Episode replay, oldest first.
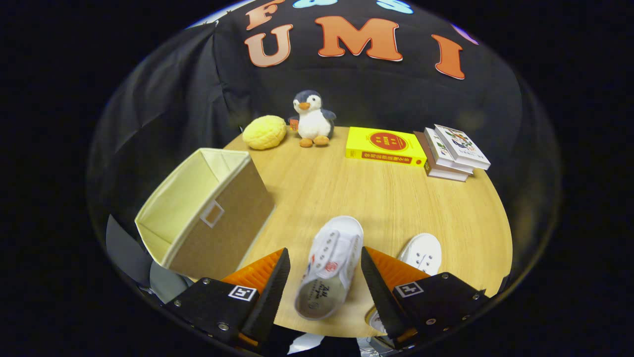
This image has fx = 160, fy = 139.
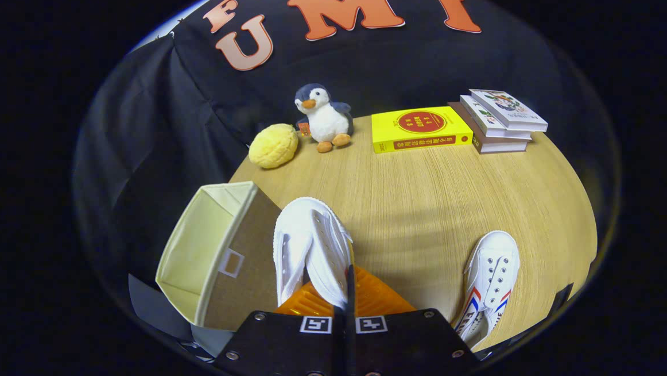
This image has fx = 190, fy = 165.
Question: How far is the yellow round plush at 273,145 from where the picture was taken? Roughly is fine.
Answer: about 518 mm

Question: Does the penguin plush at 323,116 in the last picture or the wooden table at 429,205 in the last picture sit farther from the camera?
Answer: the penguin plush

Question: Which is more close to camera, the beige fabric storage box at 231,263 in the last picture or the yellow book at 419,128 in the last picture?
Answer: the beige fabric storage box

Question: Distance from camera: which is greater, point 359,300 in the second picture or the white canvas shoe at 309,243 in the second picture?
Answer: the white canvas shoe at 309,243 in the second picture

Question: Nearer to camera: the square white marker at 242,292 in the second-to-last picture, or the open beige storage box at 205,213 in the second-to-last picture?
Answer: the square white marker

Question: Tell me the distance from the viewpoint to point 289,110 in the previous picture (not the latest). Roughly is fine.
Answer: about 814 mm

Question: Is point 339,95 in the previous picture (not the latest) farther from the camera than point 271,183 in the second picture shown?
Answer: yes

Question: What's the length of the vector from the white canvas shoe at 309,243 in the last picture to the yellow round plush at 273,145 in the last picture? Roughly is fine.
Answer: about 465 mm

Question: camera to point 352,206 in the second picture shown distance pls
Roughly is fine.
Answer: about 382 mm

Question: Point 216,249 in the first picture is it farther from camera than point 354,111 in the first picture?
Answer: no

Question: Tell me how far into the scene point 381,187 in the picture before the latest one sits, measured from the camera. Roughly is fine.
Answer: about 412 mm

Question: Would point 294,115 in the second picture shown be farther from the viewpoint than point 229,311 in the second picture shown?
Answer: yes

